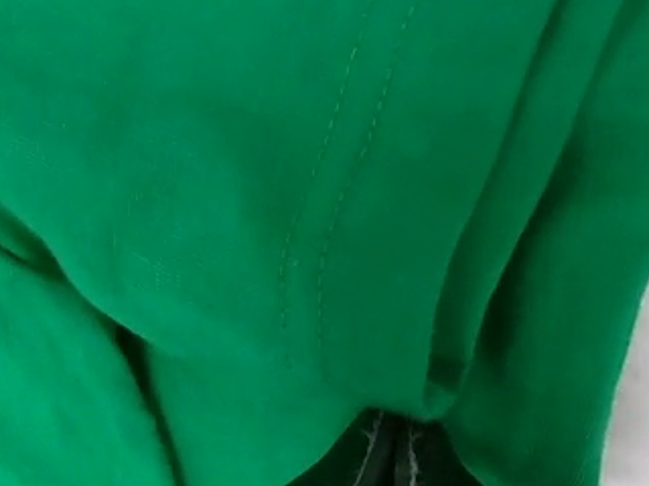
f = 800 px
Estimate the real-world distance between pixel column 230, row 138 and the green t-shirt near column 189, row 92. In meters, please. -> 0.010m
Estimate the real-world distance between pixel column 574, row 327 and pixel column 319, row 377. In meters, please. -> 0.046m
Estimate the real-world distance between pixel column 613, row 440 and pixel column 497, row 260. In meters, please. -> 0.041m
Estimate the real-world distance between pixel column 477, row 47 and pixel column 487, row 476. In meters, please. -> 0.074m
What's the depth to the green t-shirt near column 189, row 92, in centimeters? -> 13.6cm
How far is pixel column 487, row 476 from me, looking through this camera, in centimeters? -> 13.7cm
